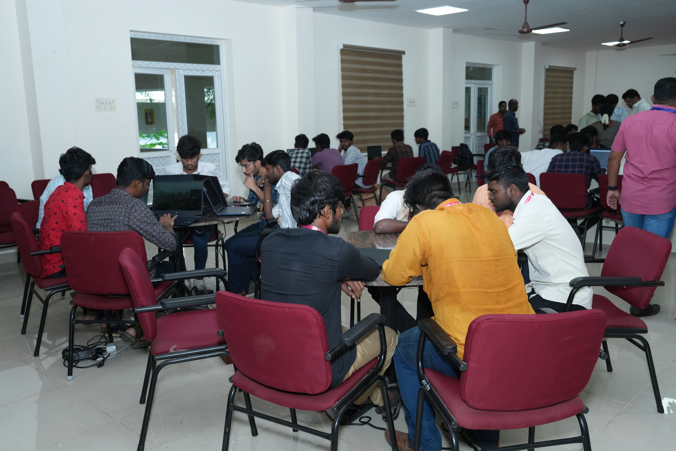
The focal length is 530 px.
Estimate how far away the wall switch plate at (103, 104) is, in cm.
580.5
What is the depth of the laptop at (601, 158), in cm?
552.3
